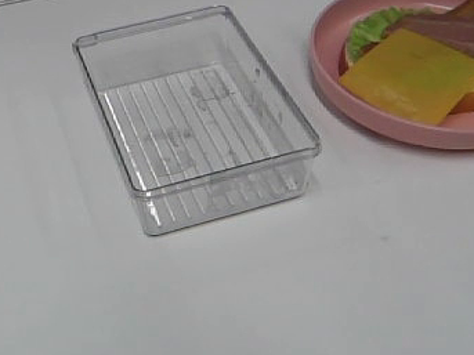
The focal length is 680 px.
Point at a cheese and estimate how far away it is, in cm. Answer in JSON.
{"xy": [412, 76], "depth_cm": 53.3}
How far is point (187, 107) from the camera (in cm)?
56.5
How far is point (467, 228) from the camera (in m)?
0.466
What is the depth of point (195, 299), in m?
0.436
